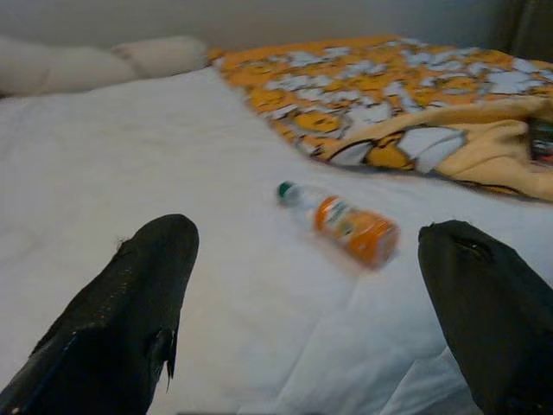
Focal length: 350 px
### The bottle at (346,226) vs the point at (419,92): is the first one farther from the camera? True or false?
False

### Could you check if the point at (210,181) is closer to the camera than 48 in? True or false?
True

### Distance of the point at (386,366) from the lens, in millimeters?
381

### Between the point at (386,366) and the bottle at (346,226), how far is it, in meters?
0.161

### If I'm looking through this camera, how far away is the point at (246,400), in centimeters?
34.6

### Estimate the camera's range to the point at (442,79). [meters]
0.998

